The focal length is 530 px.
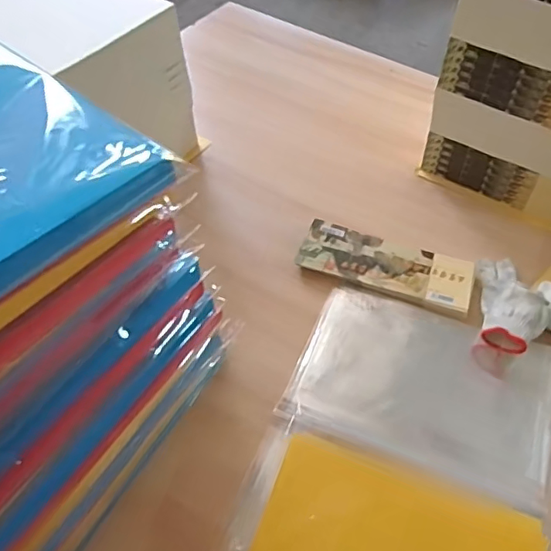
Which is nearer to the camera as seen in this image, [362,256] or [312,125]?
[362,256]

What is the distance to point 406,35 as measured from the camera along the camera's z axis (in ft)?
8.753

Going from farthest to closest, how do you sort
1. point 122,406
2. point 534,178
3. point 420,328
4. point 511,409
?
point 534,178 > point 420,328 > point 511,409 > point 122,406

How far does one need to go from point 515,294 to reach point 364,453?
0.360 meters

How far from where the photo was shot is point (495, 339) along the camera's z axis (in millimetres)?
702

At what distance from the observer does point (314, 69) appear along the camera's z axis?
1.192 m

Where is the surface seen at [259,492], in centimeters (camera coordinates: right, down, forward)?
(-1.8, 24.4, 58.4)

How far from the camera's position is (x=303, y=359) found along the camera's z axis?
2.291 feet

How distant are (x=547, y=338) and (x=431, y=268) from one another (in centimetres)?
19.1

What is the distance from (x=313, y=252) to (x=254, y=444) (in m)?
0.307

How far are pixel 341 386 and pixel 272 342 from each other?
11.3 cm

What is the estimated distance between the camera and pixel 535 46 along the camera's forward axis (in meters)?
0.731

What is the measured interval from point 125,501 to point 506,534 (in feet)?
1.322

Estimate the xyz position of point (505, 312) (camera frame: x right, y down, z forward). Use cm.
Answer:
(33.0, 5.3, 73.5)

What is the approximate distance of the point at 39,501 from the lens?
46.7 cm

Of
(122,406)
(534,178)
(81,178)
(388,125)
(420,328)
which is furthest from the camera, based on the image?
(388,125)

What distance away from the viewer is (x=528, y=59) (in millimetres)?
745

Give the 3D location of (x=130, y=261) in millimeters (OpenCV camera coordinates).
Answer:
(-121, -11, 456)

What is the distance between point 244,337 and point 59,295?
0.363 meters

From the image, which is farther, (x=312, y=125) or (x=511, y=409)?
(x=312, y=125)

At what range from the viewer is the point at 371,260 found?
798 mm

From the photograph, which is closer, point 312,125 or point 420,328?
point 420,328

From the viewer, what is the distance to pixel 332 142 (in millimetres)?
1117
